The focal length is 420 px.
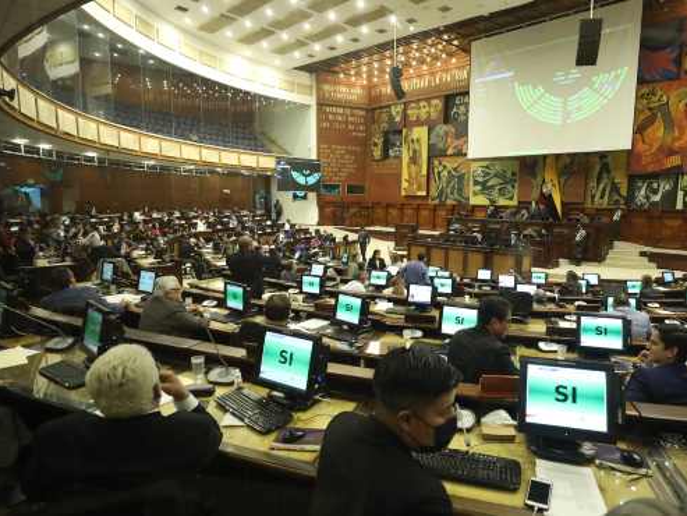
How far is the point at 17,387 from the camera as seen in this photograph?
2885 mm

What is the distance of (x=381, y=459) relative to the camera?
4.06ft

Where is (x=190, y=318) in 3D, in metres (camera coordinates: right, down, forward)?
(-1.33, 0.53, 3.90)

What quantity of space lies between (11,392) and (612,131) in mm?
14315

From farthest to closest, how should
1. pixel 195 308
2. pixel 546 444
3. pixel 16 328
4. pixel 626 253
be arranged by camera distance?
pixel 626 253 > pixel 195 308 > pixel 16 328 > pixel 546 444

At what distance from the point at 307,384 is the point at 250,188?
70.2 ft

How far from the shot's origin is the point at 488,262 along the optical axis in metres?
10.9

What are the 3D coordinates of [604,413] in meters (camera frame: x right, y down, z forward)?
(1.27, 0.76, 1.95)

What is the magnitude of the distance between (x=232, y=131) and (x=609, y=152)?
643 inches

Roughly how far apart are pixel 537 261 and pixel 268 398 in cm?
1106

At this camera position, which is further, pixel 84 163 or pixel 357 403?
pixel 84 163

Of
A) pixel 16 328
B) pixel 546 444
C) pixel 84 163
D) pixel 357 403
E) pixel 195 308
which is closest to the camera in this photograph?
pixel 546 444

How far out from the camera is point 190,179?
20.9 meters

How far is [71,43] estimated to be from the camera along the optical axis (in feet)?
36.1

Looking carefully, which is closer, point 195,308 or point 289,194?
point 195,308

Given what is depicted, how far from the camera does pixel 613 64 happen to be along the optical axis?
11720 millimetres

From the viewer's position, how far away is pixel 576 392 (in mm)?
2027

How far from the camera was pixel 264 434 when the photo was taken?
7.70 feet

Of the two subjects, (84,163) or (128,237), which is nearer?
(128,237)

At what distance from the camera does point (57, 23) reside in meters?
10.4

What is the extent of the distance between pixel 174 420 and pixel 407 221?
60.2 feet

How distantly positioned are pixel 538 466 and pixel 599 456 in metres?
0.33

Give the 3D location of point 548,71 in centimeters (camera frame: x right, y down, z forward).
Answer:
(663, -602, 1311)
